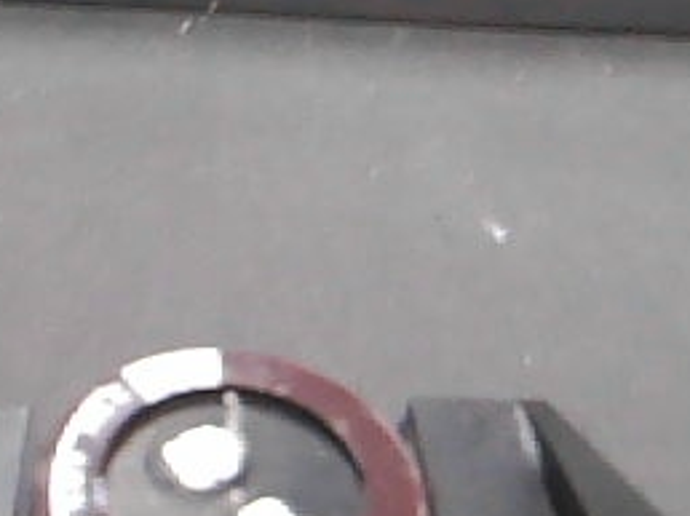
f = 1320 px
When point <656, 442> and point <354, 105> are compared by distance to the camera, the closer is point <656, 442>.
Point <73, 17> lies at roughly 63.6 centimeters from the camera.
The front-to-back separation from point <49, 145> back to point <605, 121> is 8.0 centimeters.
